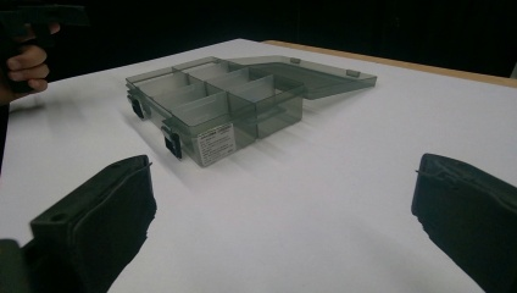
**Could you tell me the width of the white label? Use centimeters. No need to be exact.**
3

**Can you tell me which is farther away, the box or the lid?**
lid

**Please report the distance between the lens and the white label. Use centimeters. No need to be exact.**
23

